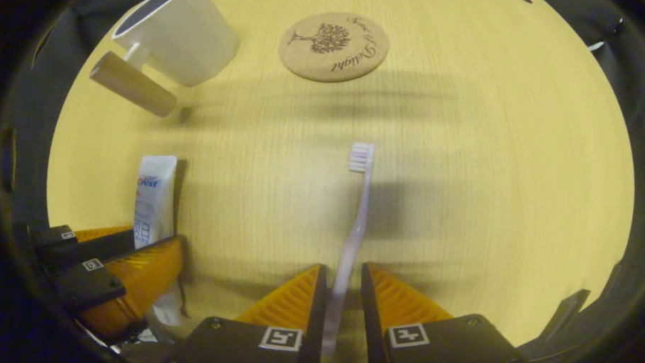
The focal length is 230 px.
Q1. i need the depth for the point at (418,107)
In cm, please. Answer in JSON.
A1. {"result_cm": 14.3}

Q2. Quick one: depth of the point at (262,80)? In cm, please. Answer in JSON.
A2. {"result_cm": 15.7}

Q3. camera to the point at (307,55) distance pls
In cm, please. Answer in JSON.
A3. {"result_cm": 15.1}

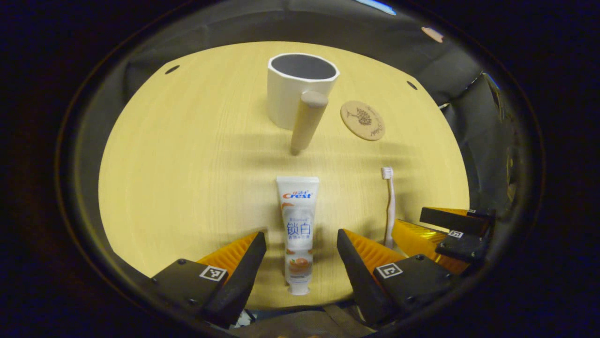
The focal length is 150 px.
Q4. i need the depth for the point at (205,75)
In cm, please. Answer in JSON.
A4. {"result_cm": 20.0}

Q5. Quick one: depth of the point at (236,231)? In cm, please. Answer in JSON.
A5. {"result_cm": 15.1}

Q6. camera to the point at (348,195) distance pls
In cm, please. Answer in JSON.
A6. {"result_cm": 18.7}

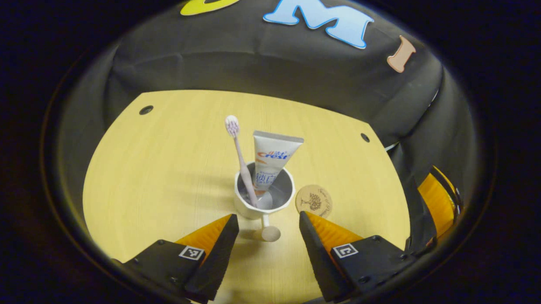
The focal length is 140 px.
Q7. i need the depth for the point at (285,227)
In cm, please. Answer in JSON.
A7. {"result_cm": 24.8}

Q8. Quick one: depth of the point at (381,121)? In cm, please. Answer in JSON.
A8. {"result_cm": 63.9}

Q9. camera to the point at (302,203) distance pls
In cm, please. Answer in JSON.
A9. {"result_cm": 29.4}

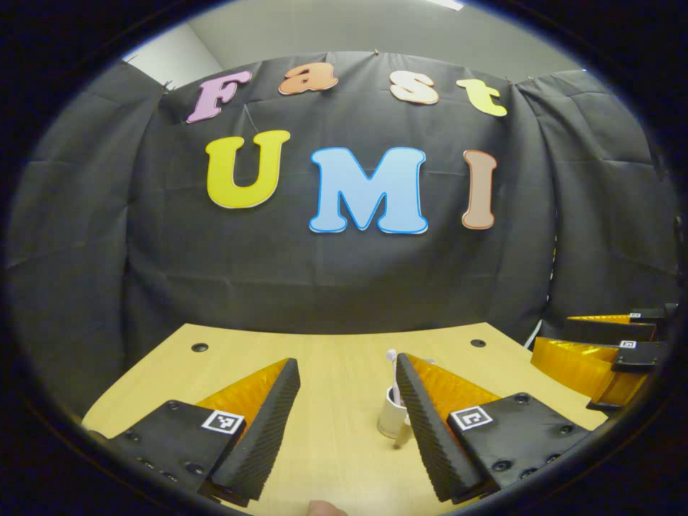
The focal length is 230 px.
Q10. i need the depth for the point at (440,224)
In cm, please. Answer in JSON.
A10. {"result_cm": 77.2}

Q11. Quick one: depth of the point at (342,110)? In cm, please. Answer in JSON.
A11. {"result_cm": 70.5}

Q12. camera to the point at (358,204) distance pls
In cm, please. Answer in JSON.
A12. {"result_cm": 75.2}

